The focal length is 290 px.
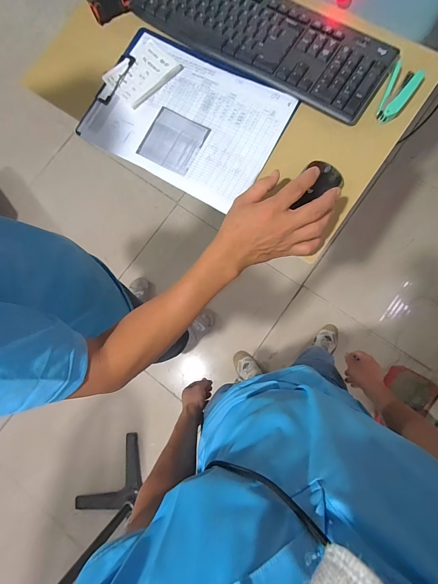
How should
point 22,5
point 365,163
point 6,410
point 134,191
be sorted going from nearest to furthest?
1. point 6,410
2. point 365,163
3. point 134,191
4. point 22,5

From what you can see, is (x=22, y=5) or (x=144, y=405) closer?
(x=144, y=405)

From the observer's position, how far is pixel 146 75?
0.487 m

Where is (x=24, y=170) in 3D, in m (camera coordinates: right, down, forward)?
(-1.154, -0.720, 1.743)

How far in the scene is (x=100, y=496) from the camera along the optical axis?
142.4cm

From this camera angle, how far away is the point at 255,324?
1453 mm

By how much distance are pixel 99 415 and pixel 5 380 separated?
4.569 ft

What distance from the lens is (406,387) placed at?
1.304 meters

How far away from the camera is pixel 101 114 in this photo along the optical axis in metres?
0.488

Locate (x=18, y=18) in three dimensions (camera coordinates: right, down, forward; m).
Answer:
(-1.225, -1.671, 1.795)

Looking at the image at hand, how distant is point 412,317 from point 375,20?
4.345 feet

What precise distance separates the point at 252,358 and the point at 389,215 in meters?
0.970

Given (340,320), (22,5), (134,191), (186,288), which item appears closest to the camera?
(186,288)

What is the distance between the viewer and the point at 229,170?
0.461 m

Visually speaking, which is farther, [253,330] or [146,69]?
[253,330]

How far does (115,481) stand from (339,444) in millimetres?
1505

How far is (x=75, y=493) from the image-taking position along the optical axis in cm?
144.3

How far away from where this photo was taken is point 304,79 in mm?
453

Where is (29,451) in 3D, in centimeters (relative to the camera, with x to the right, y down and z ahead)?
(-96.2, 81.0, 149.1)

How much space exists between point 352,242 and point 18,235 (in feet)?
4.504

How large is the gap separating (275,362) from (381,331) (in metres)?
0.563

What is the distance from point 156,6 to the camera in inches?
19.46
